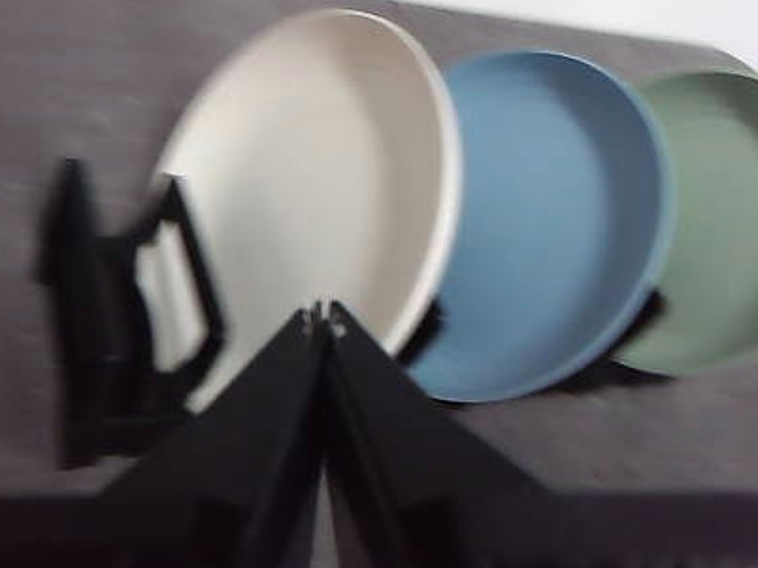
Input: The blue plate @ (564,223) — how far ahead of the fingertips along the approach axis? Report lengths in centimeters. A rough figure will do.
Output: Around 30 cm.
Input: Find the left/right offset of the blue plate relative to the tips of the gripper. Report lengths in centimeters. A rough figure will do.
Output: Right by 13 cm.
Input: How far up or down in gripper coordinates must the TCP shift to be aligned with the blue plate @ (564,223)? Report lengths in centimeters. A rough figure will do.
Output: Down by 12 cm.
